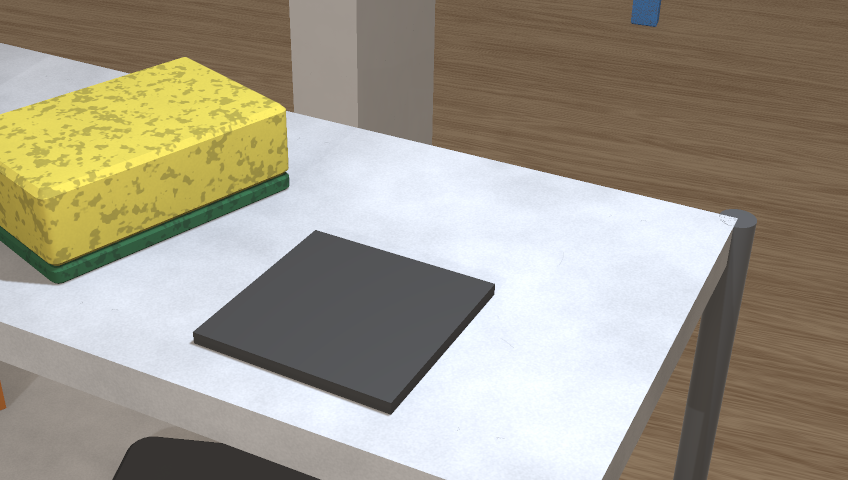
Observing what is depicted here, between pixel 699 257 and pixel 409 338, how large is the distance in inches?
4.33

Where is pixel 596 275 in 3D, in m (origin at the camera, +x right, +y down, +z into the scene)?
(0.056, 0.012, 0.376)

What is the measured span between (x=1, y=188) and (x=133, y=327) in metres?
0.067

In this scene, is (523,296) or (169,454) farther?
(169,454)

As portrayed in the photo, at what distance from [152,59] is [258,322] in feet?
9.834

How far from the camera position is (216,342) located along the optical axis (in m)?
0.336

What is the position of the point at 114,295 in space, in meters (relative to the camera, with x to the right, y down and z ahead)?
(-0.097, 0.017, 0.362)

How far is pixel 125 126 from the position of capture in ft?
1.274

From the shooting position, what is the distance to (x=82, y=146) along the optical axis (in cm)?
37.5

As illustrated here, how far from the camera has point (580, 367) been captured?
0.335 metres

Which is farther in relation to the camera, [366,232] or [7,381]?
[7,381]

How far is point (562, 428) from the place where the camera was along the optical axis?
312 millimetres

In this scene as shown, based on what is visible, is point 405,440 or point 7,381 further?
point 7,381

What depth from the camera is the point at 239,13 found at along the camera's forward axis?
11.559 feet

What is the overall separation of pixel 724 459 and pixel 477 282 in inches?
63.20

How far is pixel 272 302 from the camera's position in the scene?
0.353 m

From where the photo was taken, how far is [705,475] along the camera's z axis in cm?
46.6

